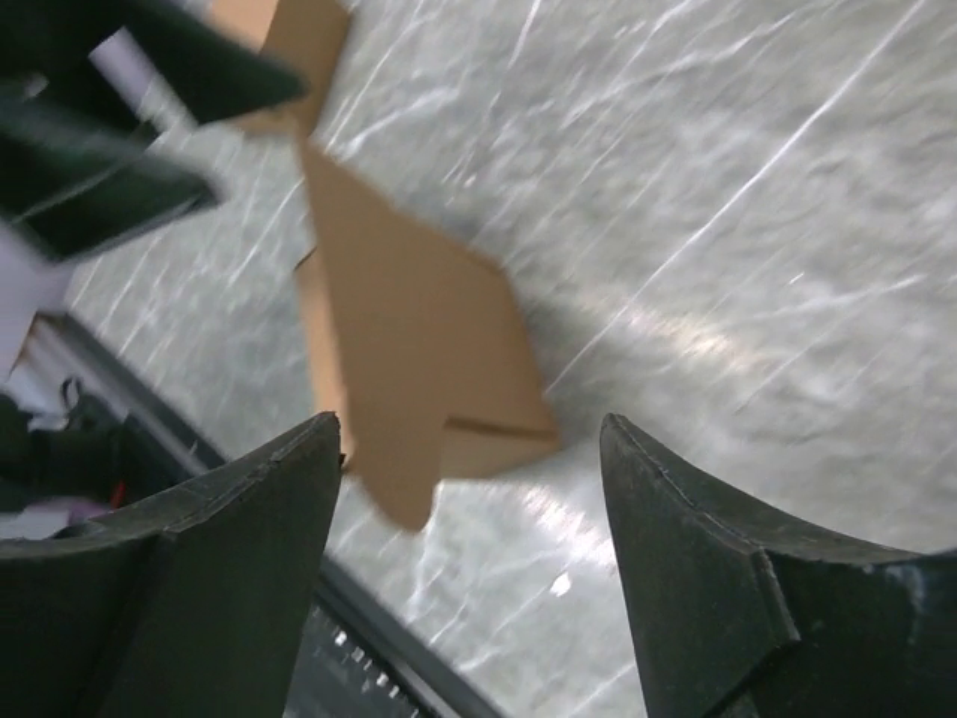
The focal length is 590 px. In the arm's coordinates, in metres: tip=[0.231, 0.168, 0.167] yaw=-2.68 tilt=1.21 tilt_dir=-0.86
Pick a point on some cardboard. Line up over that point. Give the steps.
Cardboard: pixel (423, 367)
Where the gripper would land: (663, 467)
Error right in the image: about -0.055 m
Error up in the image: about 0.033 m
Image right, in the arm's axes = (cos(yaw), sin(yaw)) = (cos(-2.68), sin(-2.68)) = (-0.895, -0.445)
Image up, in the arm's axes = (-sin(yaw), cos(yaw)) = (0.445, -0.895)
Move = error right * image right + error up * image up = -0.055 * (-0.895, -0.445) + 0.033 * (0.445, -0.895) = (0.064, -0.005) m
New position = tip + move = (0.231, 0.168) + (0.064, -0.005) = (0.295, 0.163) m
Distance to move = sqrt(0.064^2 + (-0.005)^2) = 0.064 m
Lined up before moving (within 0.02 m)? 0.064 >= 0.02, so no
